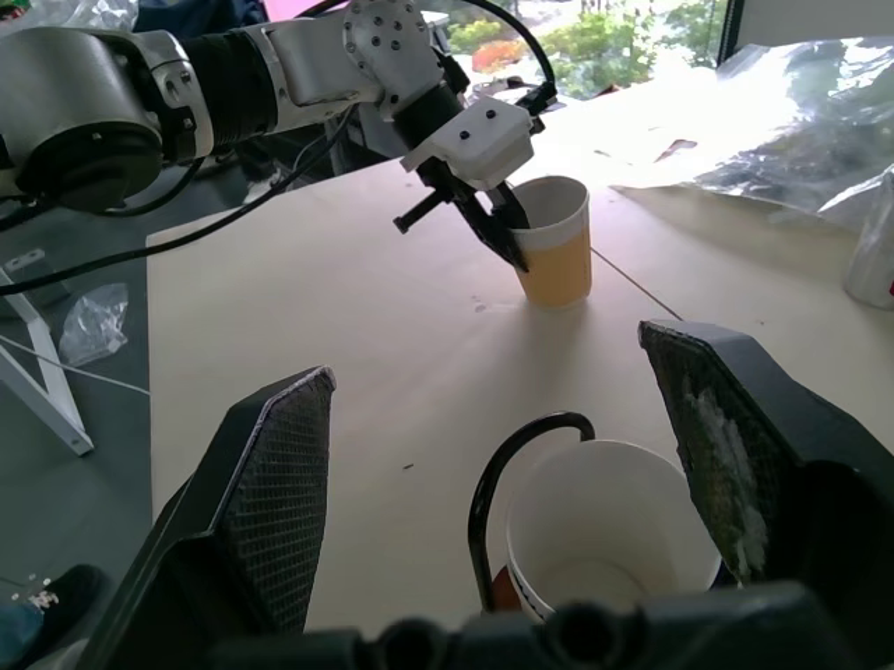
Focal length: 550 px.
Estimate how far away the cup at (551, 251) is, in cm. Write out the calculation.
Physical size ≈ 10.5 cm
Endpoints: (549, 176), (554, 307)
Size in pixels = √((554 - 549)² + (307 - 176)²) = 131 px
Depth = focal length · physical size / size in pixels = 550 · 10.5 / 131 = 44.1 cm
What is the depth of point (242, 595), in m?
0.06
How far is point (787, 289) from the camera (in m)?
0.44
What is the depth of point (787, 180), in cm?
47.8
